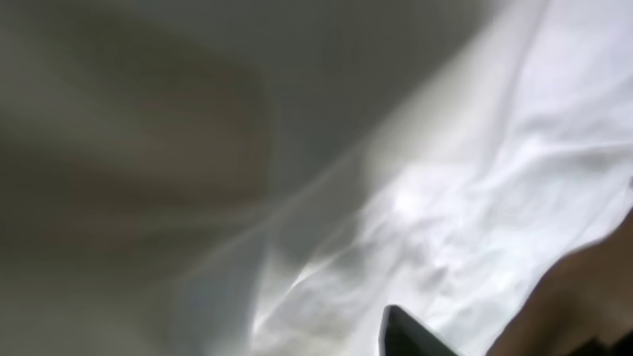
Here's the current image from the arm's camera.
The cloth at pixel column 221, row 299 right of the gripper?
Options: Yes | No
No
